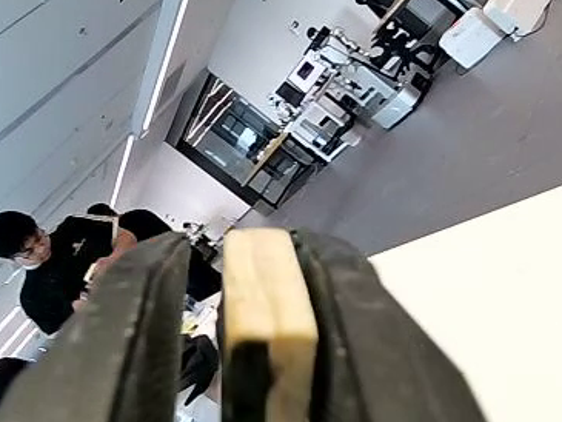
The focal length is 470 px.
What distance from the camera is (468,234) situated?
21.55 inches

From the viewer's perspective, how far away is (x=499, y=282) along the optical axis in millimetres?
451

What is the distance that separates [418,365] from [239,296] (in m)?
0.03

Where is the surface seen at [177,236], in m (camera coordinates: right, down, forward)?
(-0.021, 0.005, 0.093)

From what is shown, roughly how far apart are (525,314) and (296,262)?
1.243ft

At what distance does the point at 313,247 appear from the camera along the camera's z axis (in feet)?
0.28

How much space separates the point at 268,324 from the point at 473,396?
0.03m

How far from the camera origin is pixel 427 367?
0.07 metres

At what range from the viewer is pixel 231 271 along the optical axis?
8.2 cm

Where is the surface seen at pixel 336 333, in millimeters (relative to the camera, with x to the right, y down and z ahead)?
(8, 17, 67)

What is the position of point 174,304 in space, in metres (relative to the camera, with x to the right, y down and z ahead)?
(-0.018, 0.016, 0.079)

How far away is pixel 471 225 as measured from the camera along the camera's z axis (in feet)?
1.81

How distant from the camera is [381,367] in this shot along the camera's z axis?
62mm

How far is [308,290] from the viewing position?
79mm

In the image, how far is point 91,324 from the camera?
2.58 inches

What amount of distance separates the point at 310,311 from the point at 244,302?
0.035ft
